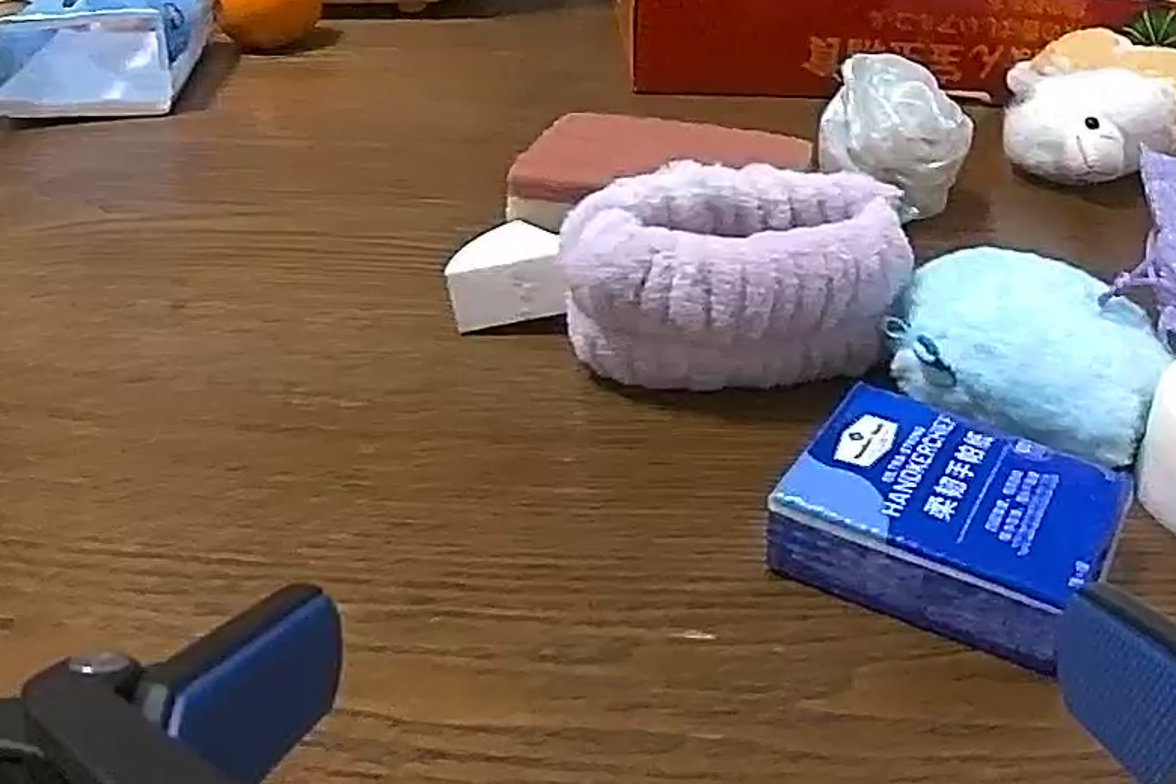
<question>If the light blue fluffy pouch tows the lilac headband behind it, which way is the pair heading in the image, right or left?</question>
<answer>Right.</answer>
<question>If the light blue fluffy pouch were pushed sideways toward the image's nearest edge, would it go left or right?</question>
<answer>Right.</answer>
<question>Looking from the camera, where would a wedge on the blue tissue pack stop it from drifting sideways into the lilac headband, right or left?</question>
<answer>Left.</answer>
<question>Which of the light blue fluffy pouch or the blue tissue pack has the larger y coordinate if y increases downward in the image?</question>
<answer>The blue tissue pack.</answer>
